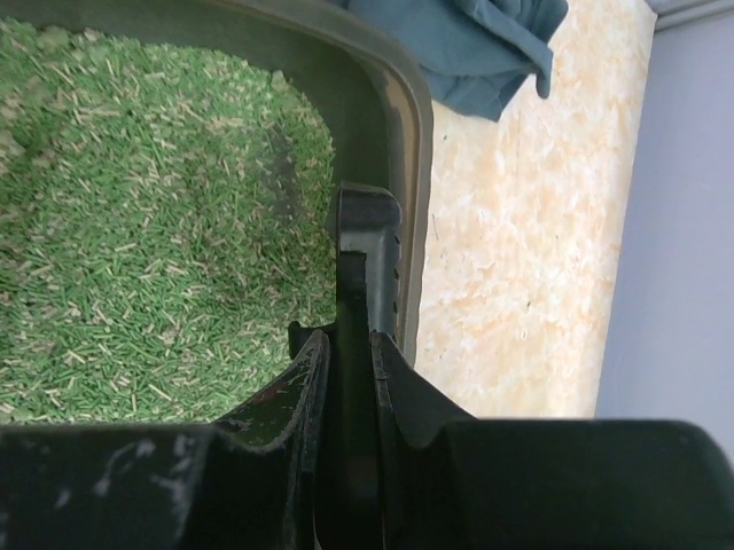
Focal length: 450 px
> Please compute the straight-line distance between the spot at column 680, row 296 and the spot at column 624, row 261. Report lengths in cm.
8.2 cm
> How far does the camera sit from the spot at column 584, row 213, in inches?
21.8 in
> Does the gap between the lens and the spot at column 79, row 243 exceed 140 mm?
Yes
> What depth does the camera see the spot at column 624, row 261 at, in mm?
630 mm
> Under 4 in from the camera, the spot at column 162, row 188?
No
